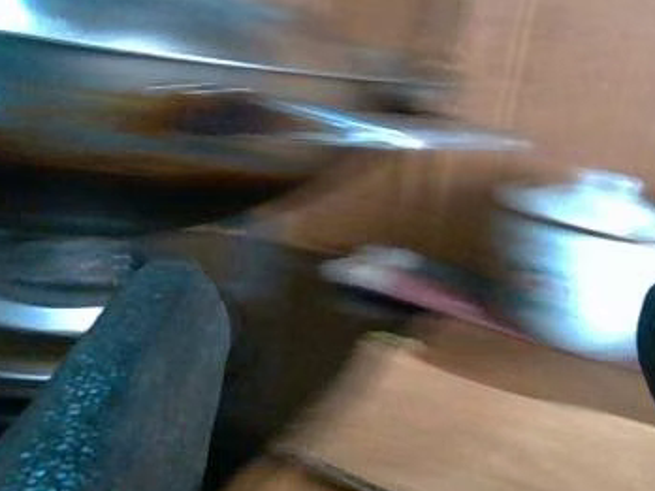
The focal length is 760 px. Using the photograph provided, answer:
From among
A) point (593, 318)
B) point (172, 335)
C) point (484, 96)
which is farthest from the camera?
point (484, 96)

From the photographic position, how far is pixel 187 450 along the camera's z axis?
0.08 meters

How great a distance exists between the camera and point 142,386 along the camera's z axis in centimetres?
7.1

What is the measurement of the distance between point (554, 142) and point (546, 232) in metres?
0.13

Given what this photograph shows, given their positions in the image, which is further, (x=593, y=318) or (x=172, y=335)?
(x=593, y=318)

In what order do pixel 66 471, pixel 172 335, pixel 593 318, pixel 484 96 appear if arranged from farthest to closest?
pixel 484 96 → pixel 593 318 → pixel 172 335 → pixel 66 471

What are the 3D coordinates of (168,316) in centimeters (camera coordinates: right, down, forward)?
(-1.7, 0.8, 8.4)

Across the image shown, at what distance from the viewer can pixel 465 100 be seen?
1.931 ft

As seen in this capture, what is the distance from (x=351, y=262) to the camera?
61.7cm

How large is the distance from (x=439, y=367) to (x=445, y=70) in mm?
256

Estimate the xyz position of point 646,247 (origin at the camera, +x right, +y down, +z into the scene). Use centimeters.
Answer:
(20.1, 0.1, 47.4)

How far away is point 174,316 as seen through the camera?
85 millimetres

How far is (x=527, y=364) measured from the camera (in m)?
0.47

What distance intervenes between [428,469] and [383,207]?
1.096 feet

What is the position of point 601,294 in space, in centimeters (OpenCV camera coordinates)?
(17.3, 3.1, 47.6)

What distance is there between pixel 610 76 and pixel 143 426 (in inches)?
21.43

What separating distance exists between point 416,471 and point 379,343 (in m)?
0.16

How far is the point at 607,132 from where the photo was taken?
1.820 ft

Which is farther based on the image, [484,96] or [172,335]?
[484,96]

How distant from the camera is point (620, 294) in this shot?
0.48m

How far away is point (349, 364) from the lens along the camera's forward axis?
431 mm

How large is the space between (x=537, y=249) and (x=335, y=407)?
0.17 m
